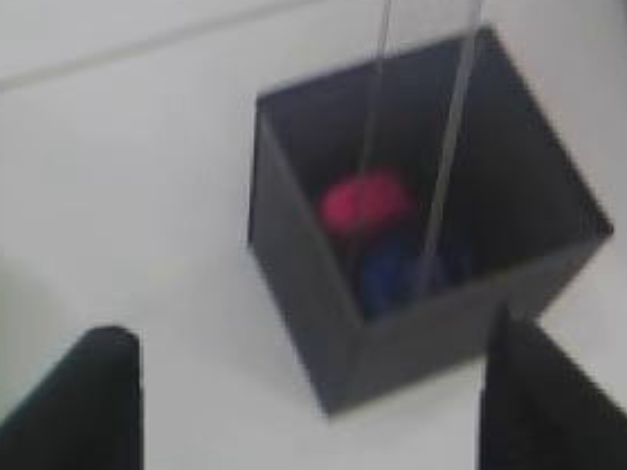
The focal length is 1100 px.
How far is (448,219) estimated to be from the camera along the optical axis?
0.367 metres

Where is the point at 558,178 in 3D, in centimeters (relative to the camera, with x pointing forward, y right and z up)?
(29.7, 6.5, 1.5)

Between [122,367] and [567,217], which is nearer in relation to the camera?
[122,367]

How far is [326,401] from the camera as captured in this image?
351 millimetres

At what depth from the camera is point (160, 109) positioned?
15.82 inches

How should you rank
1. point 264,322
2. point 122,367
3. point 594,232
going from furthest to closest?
point 264,322 > point 594,232 > point 122,367

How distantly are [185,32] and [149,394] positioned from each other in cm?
13.8

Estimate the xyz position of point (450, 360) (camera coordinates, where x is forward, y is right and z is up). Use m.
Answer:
(0.348, 0.042, -0.038)

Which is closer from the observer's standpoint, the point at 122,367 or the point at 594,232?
the point at 122,367

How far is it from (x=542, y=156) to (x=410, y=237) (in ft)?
0.227

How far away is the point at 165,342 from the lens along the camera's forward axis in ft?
1.214

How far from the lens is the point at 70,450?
92 mm

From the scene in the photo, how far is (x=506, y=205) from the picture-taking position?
1.069ft

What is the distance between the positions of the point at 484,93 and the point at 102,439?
23.4cm

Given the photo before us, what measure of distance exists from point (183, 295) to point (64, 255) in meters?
0.043

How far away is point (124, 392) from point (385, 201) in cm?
25.1

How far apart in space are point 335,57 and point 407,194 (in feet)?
0.267

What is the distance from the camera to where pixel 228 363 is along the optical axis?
369mm

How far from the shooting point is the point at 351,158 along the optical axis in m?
0.332

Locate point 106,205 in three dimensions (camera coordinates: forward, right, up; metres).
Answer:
(0.386, -0.072, 0.010)

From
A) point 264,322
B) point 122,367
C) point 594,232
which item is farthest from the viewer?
point 264,322

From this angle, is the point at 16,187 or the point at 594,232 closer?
the point at 594,232

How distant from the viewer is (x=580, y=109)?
0.416m
